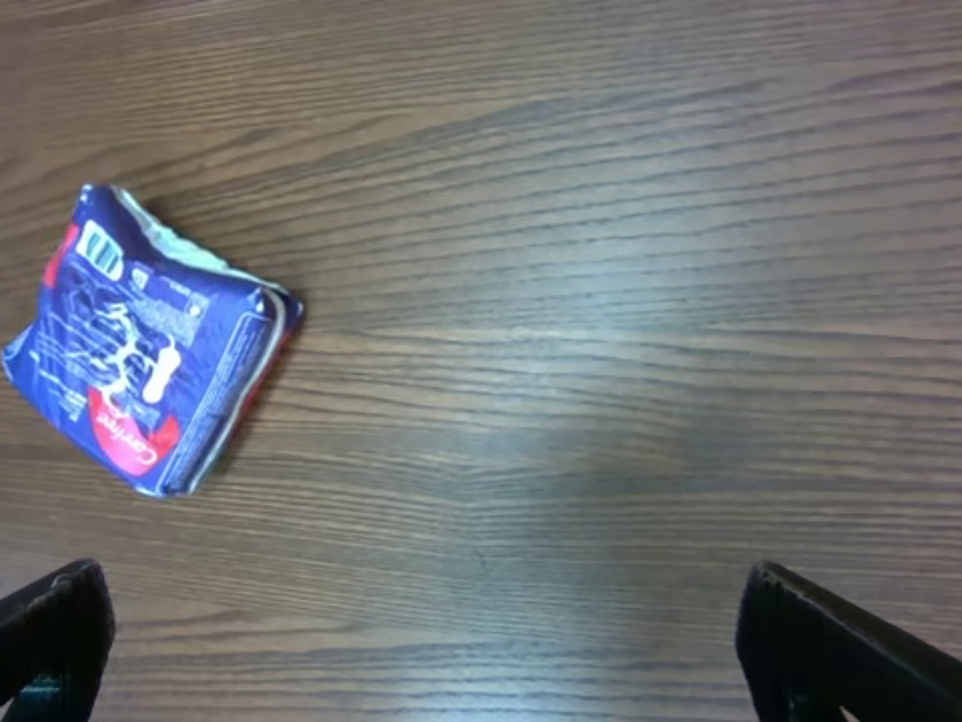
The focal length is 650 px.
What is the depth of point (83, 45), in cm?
41.9
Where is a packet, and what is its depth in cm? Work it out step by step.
Pixel: (149, 362)
Opposite edges: (77, 442), (197, 245)
Apparent size = sqrt((197 - 77)^2 + (442 - 245)^2) = 231 px
Real size ≈ 12.5 cm
Depth = focal length * real size / apparent size = 650 * 12.5 / 231 = 35.2 cm
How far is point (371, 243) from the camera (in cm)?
36.6
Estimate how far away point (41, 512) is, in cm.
42.1
